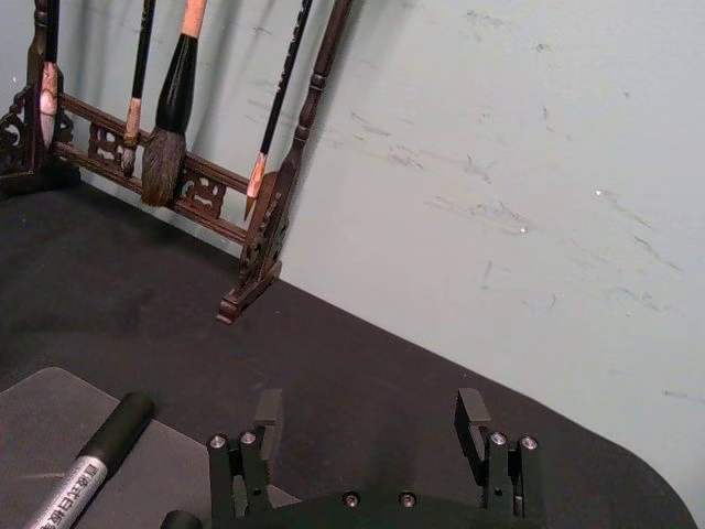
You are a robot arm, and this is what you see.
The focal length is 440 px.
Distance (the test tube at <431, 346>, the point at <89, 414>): Not in frame
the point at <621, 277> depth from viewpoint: 356 mm
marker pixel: <80, 477>
